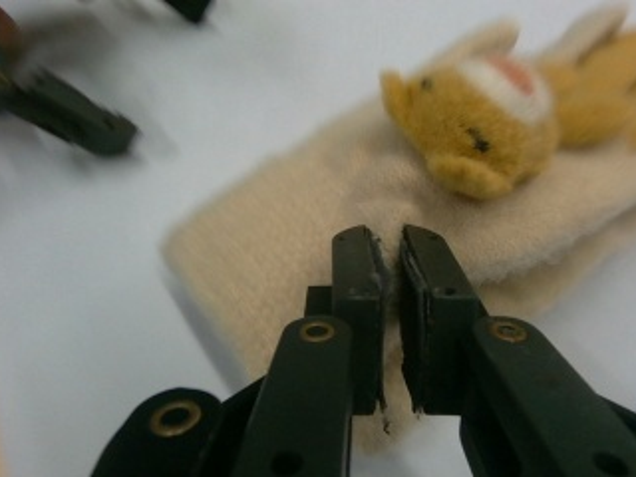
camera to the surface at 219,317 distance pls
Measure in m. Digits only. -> 0.138
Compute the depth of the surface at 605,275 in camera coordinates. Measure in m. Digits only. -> 0.131
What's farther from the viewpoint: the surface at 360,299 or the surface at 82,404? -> surface at 82,404
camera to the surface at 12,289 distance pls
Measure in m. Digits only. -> 0.167
